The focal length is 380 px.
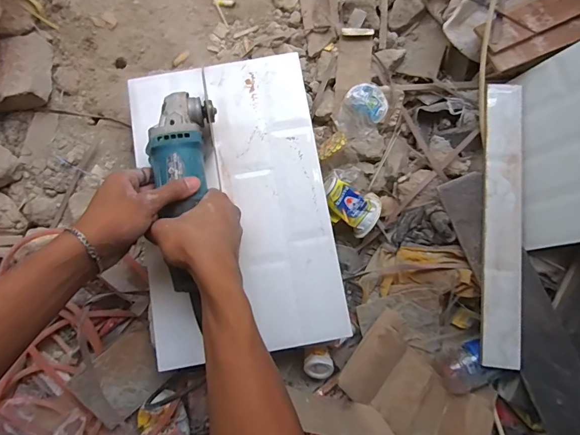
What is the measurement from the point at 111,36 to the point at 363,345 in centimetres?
63.6

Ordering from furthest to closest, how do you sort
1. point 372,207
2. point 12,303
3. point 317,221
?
point 372,207 → point 317,221 → point 12,303

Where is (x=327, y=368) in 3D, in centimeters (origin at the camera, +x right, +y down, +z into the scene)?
(5.2, 20.7, 55.5)

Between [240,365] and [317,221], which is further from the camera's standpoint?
[317,221]

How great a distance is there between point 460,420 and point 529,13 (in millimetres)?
572

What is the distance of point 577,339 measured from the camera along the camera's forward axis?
55.8cm

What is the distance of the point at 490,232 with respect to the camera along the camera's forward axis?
0.545 metres

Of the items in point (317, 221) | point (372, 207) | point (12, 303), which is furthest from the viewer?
point (372, 207)

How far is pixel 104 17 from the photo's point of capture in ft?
2.010

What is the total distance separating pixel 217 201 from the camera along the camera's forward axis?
439 millimetres

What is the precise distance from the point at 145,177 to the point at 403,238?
38.2 centimetres

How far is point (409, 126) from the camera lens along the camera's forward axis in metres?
0.625

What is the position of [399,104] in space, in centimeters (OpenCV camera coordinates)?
(18.1, -18.9, 62.4)

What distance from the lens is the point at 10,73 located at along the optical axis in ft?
1.794

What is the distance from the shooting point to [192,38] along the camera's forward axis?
643mm

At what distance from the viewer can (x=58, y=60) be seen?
1.946 feet

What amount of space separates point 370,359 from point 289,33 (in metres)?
0.539

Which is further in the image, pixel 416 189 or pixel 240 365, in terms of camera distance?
pixel 416 189

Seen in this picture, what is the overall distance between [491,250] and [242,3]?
1.889 feet

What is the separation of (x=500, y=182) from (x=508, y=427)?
357 millimetres

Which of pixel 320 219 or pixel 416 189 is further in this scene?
pixel 416 189

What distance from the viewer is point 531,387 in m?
0.548

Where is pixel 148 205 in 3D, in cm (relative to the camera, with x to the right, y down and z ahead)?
(-15.3, -1.4, 41.2)
